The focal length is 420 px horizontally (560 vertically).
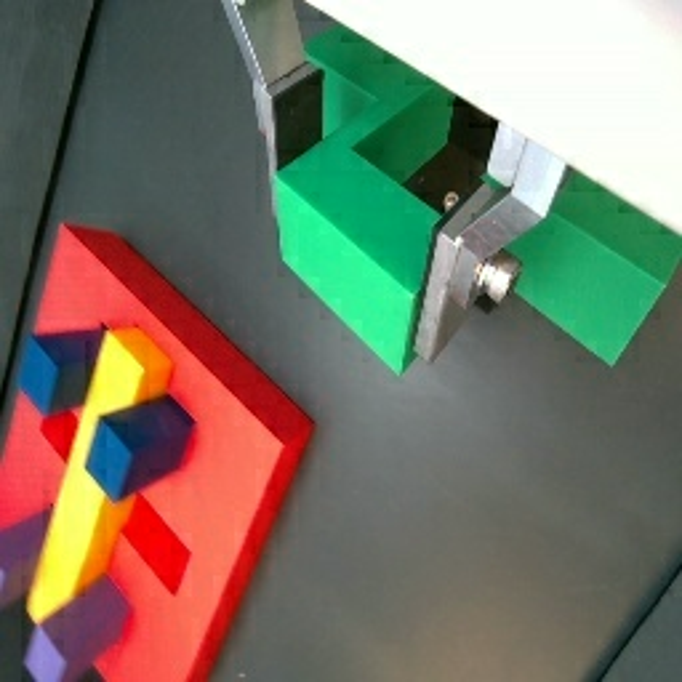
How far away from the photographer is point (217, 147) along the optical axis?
0.338 metres

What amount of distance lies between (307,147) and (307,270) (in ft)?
0.120

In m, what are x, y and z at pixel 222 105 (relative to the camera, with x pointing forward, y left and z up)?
(0.334, 0.089, 0.144)

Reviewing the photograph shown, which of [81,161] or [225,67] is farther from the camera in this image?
[81,161]

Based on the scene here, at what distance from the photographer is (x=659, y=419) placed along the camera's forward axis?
0.240 m

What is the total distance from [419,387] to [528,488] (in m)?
0.085

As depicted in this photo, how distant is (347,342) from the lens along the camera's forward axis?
12.11 inches

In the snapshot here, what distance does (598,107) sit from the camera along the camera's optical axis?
61 millimetres

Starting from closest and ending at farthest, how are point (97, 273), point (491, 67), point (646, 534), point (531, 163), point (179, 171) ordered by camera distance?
point (491, 67) → point (531, 163) → point (646, 534) → point (97, 273) → point (179, 171)

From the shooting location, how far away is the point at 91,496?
298 millimetres

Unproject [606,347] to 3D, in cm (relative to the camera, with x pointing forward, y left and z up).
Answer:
(15.1, -10.0, -0.1)

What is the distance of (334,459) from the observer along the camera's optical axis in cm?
31.6

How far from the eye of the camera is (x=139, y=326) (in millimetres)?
308

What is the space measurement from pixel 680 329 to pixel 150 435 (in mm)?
318

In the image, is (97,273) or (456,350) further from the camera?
(97,273)

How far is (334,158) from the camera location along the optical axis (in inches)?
6.26

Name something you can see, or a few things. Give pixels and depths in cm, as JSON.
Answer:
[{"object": "board", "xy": [230, 470], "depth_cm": 28.6}]

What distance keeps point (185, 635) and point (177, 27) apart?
0.364 m
